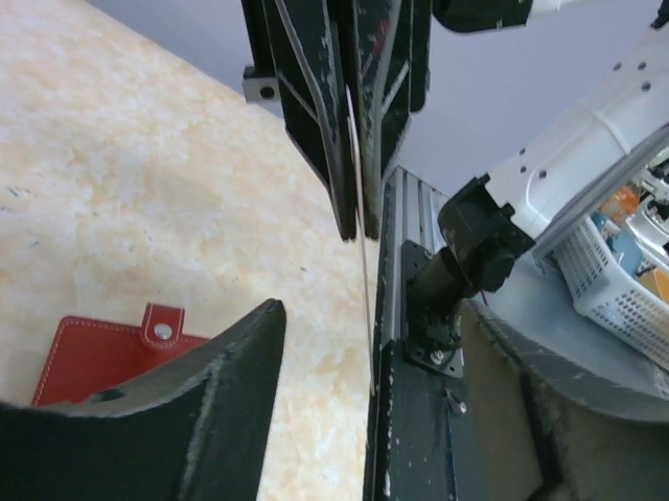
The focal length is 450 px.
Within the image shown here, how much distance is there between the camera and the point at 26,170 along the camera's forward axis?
0.363m

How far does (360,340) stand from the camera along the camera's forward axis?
16.56 inches

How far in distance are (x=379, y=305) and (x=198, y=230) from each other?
195mm

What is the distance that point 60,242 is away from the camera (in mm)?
334

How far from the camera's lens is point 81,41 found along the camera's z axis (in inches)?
20.83

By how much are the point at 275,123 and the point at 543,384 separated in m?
0.609

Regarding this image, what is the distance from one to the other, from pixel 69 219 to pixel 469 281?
34.6 cm

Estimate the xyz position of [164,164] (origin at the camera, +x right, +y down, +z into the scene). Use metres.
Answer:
(-0.164, -0.084, 0.453)

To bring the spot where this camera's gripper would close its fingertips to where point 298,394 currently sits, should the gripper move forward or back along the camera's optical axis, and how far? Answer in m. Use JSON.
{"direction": "forward", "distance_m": 0.197}

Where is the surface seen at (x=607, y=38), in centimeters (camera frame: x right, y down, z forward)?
(38.5, -30.0, 60.1)

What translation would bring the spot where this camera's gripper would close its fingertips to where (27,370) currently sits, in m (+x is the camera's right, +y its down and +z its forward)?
(-0.184, 0.048, 0.118)

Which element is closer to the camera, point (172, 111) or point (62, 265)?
point (62, 265)

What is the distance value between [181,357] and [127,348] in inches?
7.52

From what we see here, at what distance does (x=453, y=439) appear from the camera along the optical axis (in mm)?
381

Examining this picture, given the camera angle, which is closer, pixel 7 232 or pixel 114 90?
pixel 7 232

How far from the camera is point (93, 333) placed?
26.3cm

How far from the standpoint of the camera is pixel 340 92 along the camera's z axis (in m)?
0.136

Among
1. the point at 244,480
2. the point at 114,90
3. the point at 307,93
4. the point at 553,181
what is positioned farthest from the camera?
the point at 114,90

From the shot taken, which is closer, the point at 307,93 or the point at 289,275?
the point at 307,93

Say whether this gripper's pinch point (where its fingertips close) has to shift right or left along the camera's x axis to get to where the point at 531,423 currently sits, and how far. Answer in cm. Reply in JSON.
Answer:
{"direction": "right", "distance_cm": 2.2}

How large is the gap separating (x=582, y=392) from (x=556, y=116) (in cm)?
71.6

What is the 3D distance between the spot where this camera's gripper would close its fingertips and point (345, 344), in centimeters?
26.8

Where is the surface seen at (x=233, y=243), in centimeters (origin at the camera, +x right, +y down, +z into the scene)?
(-9.2, -0.6, 42.5)

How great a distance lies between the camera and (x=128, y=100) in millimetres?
497

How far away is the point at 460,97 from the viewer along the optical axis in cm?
68.1

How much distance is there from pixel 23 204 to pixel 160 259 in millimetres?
99

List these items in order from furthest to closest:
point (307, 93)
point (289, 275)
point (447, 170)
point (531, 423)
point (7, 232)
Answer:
point (447, 170)
point (289, 275)
point (7, 232)
point (307, 93)
point (531, 423)
